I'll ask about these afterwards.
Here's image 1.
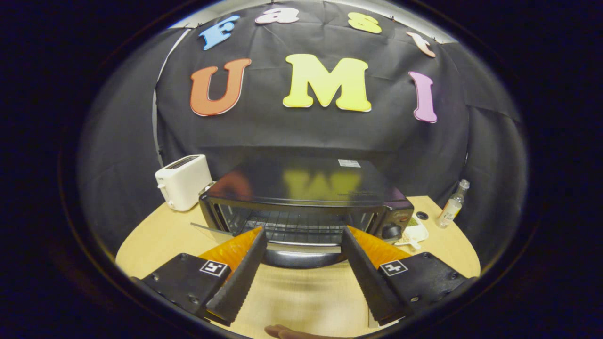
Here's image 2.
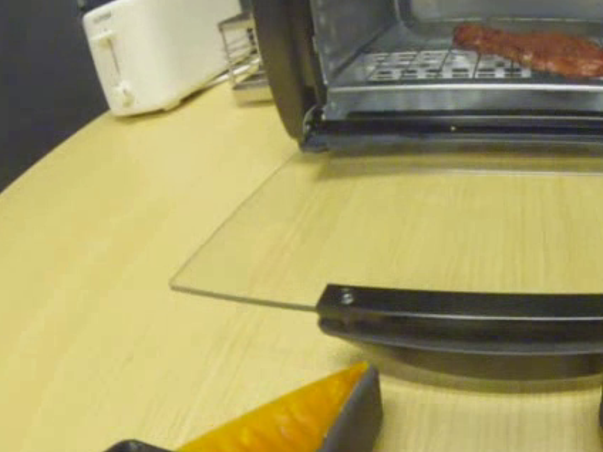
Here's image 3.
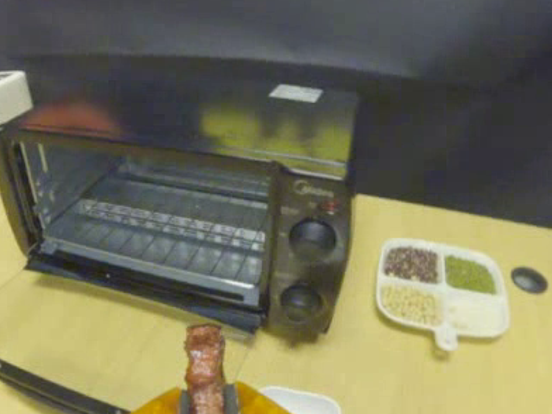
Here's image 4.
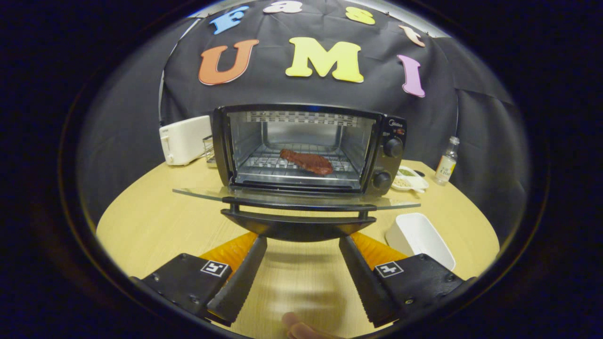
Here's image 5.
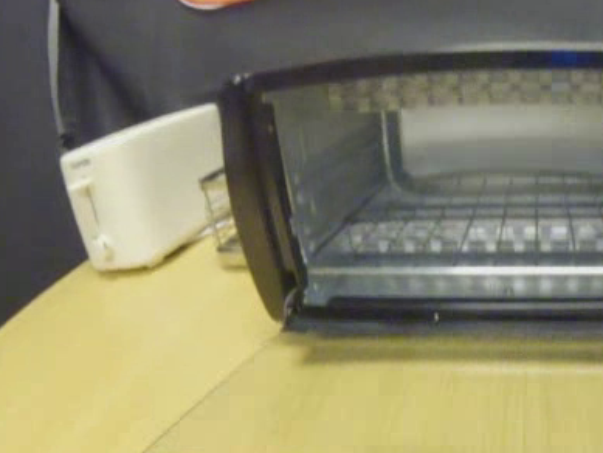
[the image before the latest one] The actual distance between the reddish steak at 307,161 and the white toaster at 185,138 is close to 414mm.
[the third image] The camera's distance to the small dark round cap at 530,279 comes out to 516mm.
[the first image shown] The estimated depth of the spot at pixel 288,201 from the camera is 193mm.
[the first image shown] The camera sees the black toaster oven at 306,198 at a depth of 204mm.
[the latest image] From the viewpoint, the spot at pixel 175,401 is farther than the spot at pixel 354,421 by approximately 57mm.
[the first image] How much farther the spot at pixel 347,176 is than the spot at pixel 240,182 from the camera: 38mm.
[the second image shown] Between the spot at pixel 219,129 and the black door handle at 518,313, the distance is 378mm.
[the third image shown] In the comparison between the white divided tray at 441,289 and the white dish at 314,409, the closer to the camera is the white dish.
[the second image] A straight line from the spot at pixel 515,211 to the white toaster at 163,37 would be 454mm long.
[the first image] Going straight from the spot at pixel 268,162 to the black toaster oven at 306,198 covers 175mm.
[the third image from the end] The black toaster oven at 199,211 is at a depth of 527mm.
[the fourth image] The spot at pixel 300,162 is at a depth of 305mm.
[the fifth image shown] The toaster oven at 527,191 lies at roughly 412mm from the camera.
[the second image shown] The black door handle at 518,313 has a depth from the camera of 126mm.
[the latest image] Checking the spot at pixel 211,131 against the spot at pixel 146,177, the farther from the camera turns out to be the spot at pixel 211,131.
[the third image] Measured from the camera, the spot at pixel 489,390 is 373mm away.
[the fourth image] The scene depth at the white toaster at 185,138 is 363mm.
